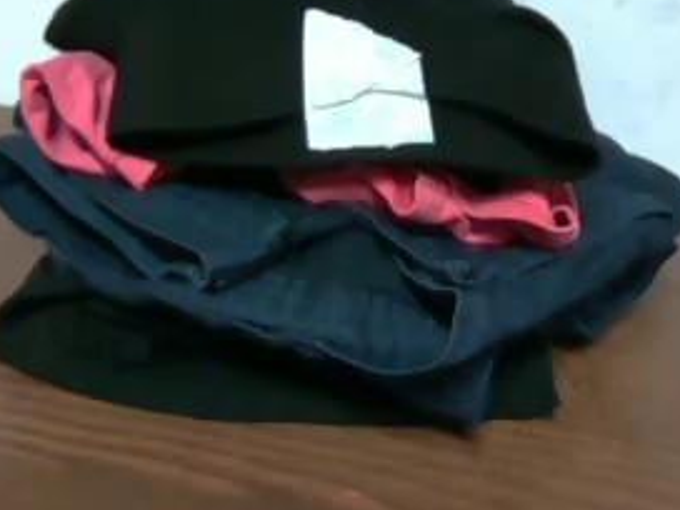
How far into the scene is point 81,208, counting from the camera?
A. 24.1 in
B. 73.2 in
C. 42.0 in
D. 13.8 in
D
How far away from the viewer does point 563,93 sit?
A. 13.4 in
B. 6.9 in
A
Tell me how far it is between point 266,253 and point 193,408.
A. 14.4 in
B. 7.1 in
C. 3.5 in
C
Tell me the distance between point 81,208 and point 611,371.
A. 17.8 in
B. 30.6 in
C. 10.3 in
D. 52.7 in
C
how far away is point 611,371 from the camera in this shot
A. 16.0 in
B. 36.9 in
C. 10.5 in
D. 24.3 in
A
What depth does the camera see point 266,253 at?
A. 25.8 in
B. 12.9 in
B
Can you measure point 356,191 to point 563,93?
A. 3.9 in
B. 2.4 in
C. 6.2 in
A
